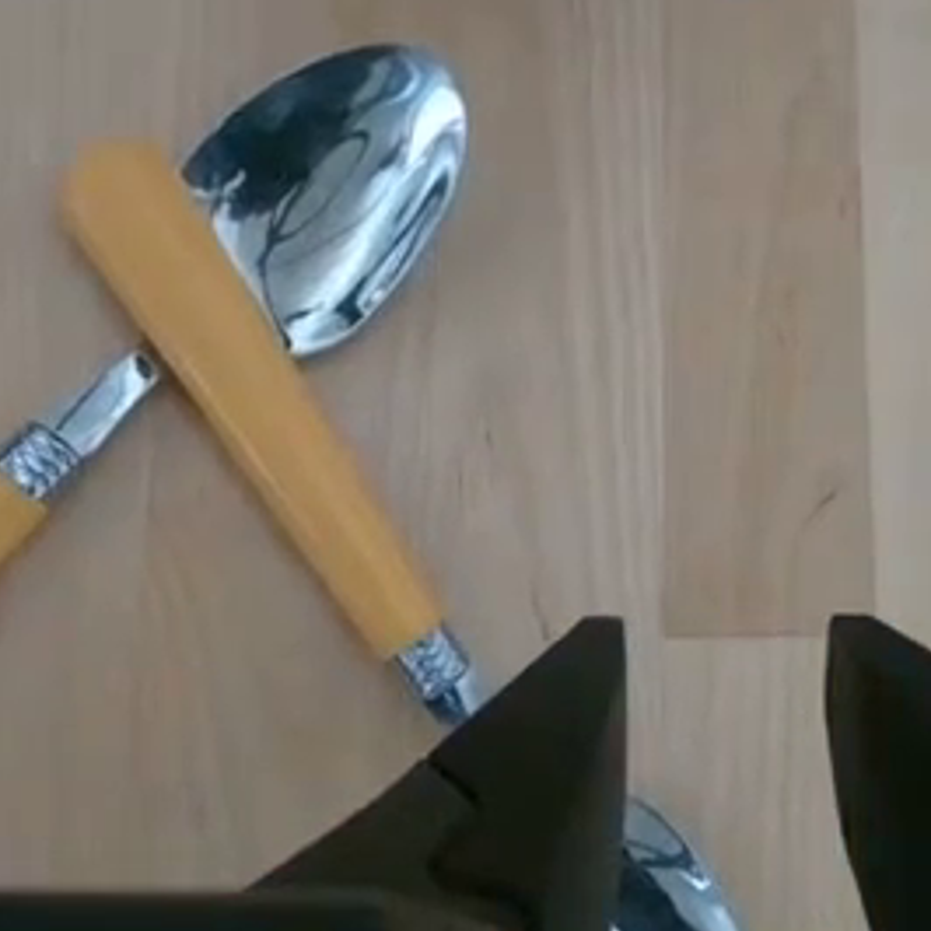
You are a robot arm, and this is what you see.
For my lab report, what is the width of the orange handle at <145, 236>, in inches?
0.6 inches

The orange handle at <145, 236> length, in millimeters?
95 millimeters

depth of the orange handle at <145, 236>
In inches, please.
7.2 inches

